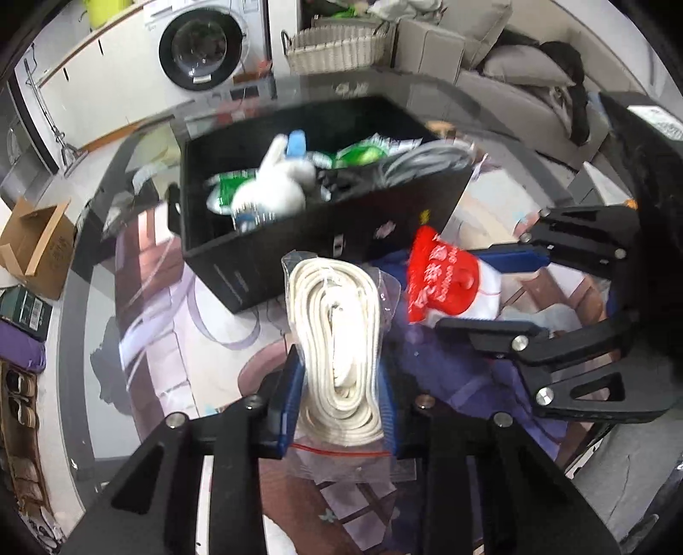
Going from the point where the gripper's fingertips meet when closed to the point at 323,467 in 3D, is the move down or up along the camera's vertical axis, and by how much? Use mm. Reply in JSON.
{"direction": "down", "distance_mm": 74}

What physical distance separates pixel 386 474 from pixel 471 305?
0.112 meters

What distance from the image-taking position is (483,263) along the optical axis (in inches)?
5.47

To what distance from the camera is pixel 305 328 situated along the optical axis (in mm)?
111

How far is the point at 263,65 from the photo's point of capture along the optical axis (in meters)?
0.782

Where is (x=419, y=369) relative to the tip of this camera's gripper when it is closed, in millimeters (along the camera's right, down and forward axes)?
(52, 21, 27)

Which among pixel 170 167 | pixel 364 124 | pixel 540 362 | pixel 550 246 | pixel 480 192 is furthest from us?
pixel 170 167

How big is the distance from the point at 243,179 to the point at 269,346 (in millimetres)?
115

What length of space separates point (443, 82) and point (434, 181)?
1.676 ft

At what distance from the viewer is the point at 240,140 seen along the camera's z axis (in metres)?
0.174

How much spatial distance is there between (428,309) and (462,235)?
0.376 ft

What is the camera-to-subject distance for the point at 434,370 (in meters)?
0.157

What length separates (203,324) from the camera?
16.7cm

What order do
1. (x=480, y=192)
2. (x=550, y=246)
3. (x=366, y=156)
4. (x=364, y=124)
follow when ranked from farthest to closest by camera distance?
1. (x=480, y=192)
2. (x=364, y=124)
3. (x=366, y=156)
4. (x=550, y=246)

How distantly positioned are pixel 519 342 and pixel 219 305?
18.3 centimetres

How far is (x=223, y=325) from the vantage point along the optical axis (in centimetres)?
16.7

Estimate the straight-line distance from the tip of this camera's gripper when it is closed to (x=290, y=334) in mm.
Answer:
48

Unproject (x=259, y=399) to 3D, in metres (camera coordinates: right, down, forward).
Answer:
(-0.027, 0.039, 0.079)

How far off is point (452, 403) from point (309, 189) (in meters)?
0.163

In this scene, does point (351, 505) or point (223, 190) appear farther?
point (223, 190)

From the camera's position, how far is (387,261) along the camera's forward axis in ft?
0.636

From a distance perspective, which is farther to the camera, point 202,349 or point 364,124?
point 364,124

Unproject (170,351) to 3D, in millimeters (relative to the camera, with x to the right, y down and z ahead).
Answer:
(-122, 49, 156)

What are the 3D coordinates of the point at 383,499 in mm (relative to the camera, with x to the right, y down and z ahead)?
(27, 132, 119)

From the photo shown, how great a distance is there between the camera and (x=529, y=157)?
1.030ft

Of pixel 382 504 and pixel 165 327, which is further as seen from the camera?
pixel 165 327

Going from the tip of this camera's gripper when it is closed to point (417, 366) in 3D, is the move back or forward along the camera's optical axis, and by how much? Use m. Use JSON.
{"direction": "forward", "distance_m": 0.028}
